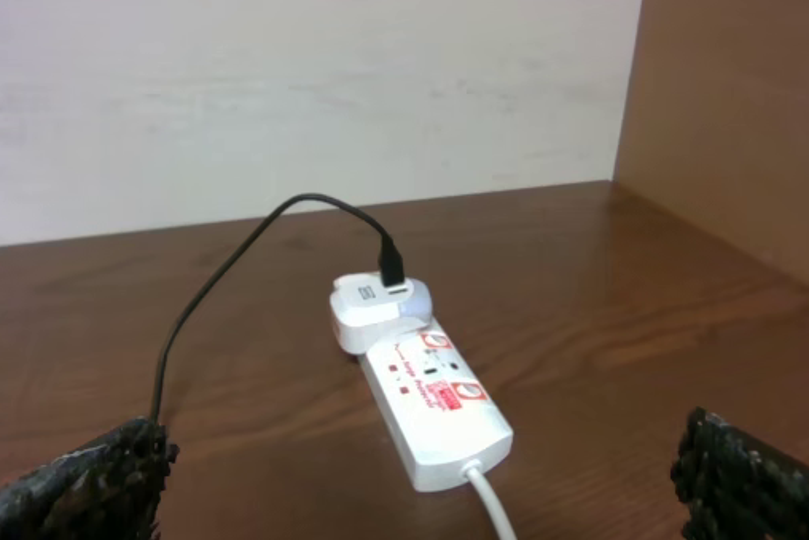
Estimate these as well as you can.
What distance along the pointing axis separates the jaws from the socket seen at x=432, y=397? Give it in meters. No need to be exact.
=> 0.18 meters
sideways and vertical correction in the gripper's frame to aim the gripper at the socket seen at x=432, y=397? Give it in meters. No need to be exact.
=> 0.01 meters to the right, 0.12 meters down
